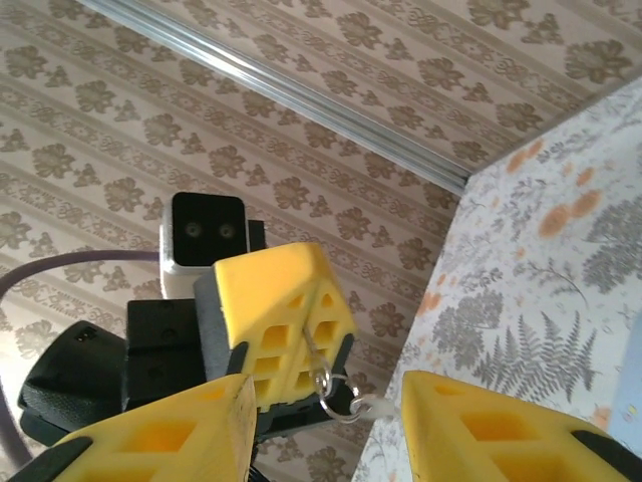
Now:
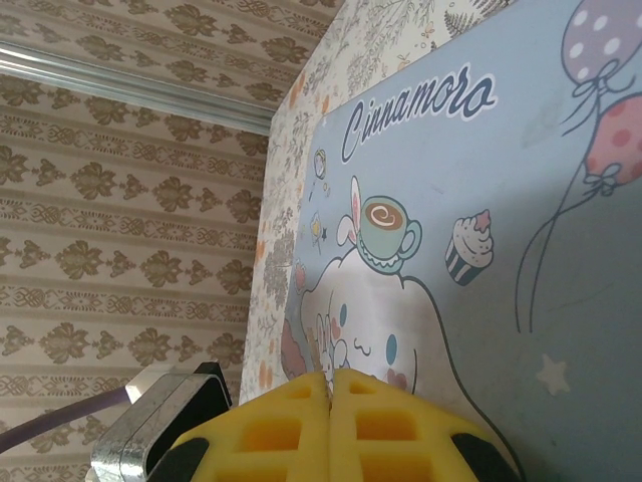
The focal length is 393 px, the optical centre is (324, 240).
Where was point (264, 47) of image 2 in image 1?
[497, 109]
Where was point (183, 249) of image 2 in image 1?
[346, 277]
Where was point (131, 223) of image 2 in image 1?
[309, 239]
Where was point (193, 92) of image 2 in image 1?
[398, 136]
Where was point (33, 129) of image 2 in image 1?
[258, 137]
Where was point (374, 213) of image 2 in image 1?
out of view
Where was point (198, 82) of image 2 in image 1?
[408, 129]
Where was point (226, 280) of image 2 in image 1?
[376, 320]
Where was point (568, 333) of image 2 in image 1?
out of view
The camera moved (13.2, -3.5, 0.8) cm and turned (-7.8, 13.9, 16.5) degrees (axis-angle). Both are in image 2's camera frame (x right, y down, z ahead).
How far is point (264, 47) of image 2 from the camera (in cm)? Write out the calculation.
In image 1: (497, 109)
Lens distortion: small
Corrected for the turn = (497, 109) rotated by (7.8, -13.9, -16.5) degrees = (350, 26)
Disparity in x = 350 - 264 = 86 px
Pixels from centre = 350 - 324 = 26 px
Depth = (focal length * move right - pixels from centre * move ahead) / disparity = (393 * 13.2 - 26 * 0.8) / 86 = (5187.6 - 20.8) / 86 = 5166.8 / 86 = 60.1 cm
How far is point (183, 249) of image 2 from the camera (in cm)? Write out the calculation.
In image 1: (346, 277)
Lens distortion: small
Corrected for the turn = (346, 277) rotated by (7.8, -13.9, -16.5) degrees = (253, 230)
Disparity in x = 253 - 183 = 70 px
Pixels from centre = 253 - 324 = -71 px
Depth = (focal length * move right - pixels from centre * move ahead) / disparity = (393 * 13.2 - (-71) * 0.8) / 70 = (5187.6 - (-56.8)) / 70 = 5244.4 / 70 = 74.9 cm
